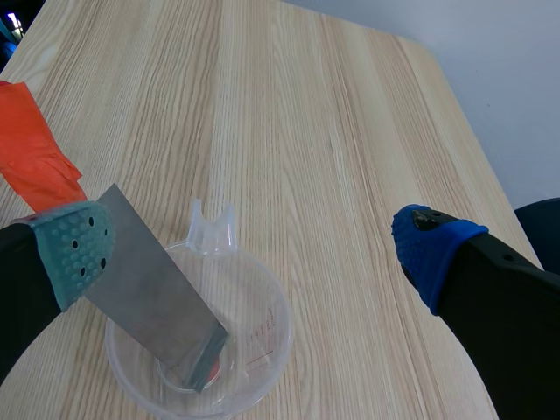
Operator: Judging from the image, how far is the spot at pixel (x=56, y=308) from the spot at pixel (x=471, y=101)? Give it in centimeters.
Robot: Around 74.1 cm.
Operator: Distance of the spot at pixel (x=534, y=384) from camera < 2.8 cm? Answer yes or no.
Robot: No.
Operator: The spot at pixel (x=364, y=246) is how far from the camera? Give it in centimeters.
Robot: That's 34.3 cm.
